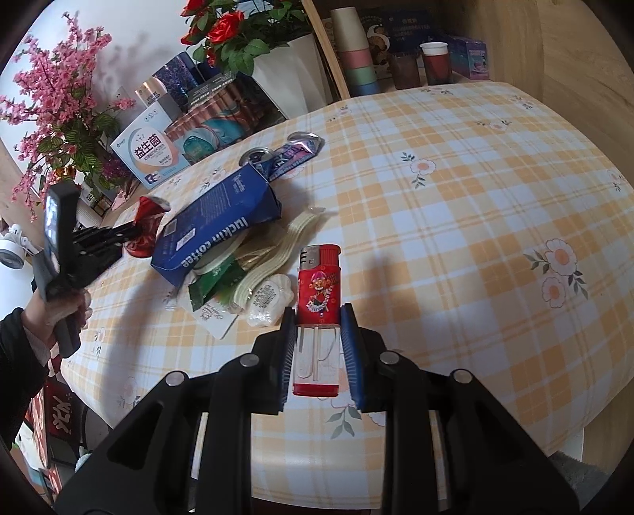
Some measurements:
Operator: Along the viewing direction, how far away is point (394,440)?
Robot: About 0.045 metres.
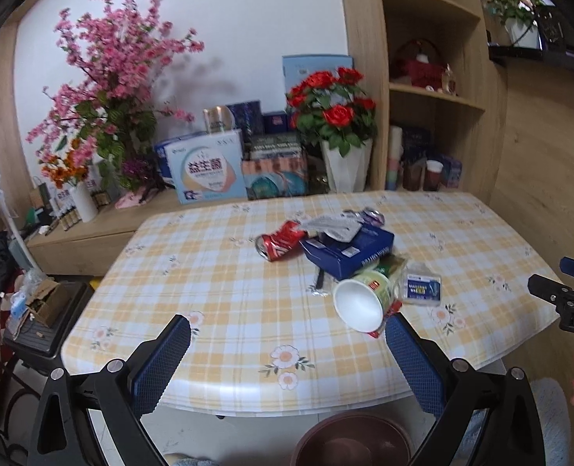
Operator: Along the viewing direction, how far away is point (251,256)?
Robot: About 0.511 metres.
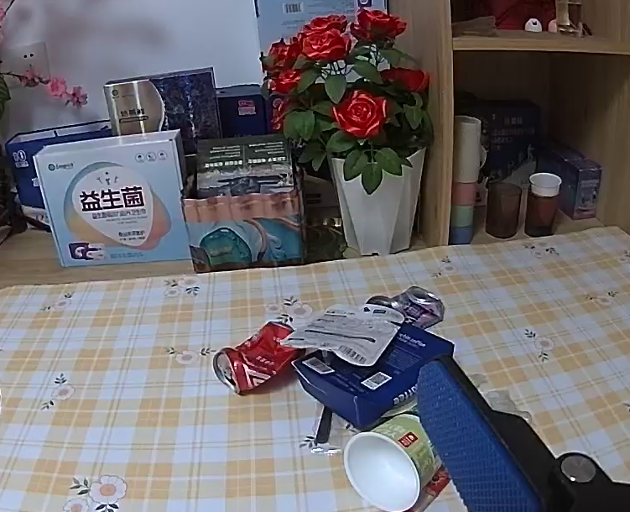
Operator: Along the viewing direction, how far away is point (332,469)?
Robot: About 0.497 metres.
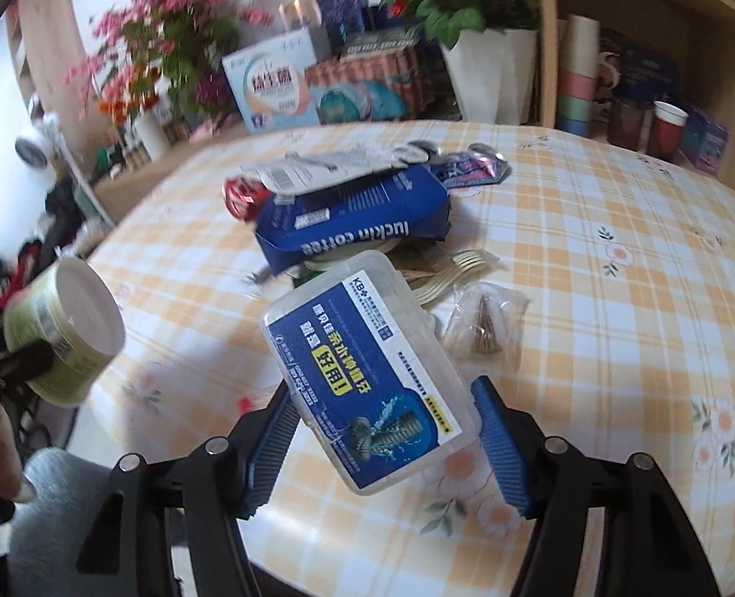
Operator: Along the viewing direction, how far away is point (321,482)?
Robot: About 0.166 metres.
